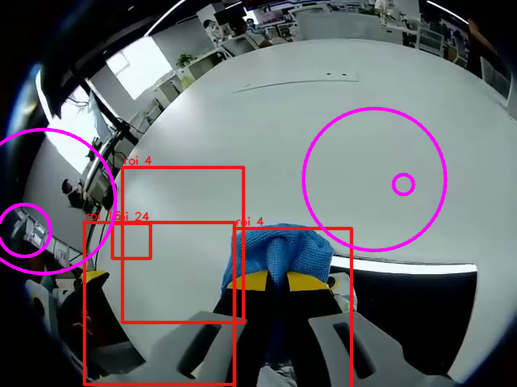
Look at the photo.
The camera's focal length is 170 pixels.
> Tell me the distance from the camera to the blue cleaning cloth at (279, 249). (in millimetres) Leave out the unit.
106
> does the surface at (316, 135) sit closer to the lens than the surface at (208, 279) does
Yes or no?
No
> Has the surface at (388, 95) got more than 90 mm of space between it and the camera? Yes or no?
Yes
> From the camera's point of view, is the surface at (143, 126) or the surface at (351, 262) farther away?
surface at (143, 126)
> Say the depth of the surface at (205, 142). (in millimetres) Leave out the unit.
280
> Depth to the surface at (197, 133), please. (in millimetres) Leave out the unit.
314
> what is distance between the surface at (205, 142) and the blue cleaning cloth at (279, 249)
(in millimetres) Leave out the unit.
248
